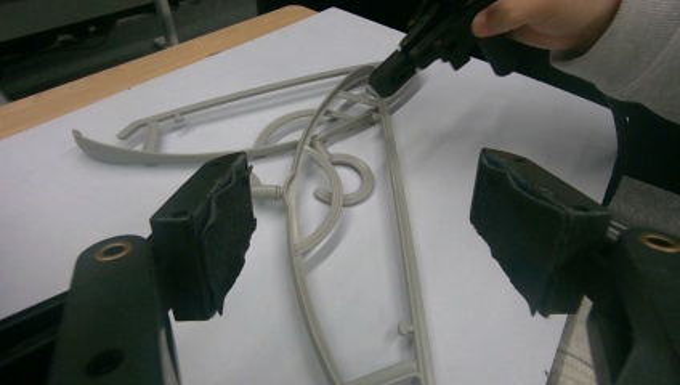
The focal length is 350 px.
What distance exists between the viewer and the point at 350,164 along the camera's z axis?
1.149ft

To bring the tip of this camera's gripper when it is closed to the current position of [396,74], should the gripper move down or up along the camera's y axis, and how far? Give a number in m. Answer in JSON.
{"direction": "up", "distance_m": 0.110}

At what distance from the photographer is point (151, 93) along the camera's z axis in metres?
0.41

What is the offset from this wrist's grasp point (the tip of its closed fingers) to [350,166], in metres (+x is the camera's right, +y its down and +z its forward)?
(0.001, -0.029, 0.242)

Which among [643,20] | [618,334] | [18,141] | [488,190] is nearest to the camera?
[618,334]

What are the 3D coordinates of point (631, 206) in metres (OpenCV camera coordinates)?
(1.068, 0.049, 1.266)

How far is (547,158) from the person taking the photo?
15.34 inches

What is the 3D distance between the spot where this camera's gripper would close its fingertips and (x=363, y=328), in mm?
162

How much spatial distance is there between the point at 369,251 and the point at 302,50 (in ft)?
1.17

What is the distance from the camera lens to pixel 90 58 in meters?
1.74

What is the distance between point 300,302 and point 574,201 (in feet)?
0.65

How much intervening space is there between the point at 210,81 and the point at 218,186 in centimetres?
40.5

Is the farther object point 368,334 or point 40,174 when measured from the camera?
point 40,174

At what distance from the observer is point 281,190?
0.30 meters

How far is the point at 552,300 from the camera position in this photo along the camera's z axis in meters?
0.08

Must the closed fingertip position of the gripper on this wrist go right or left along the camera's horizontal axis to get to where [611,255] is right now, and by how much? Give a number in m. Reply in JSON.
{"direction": "right", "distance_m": 0.046}

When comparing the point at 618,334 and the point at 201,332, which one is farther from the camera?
the point at 201,332

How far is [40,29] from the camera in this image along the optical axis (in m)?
1.39

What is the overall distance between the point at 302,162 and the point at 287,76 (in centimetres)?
17.1

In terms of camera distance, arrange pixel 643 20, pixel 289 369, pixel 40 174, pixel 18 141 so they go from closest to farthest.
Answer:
1. pixel 289 369
2. pixel 643 20
3. pixel 40 174
4. pixel 18 141

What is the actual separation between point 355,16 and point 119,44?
179.9cm

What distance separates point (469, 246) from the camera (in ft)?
0.98

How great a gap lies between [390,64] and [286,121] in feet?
0.41

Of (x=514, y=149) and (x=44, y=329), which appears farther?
(x=514, y=149)

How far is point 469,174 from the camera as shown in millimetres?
362

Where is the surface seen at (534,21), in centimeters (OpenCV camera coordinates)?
(15.2, -13.4, 27.0)

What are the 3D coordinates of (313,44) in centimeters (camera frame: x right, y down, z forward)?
(-4.1, -23.0, 53.8)
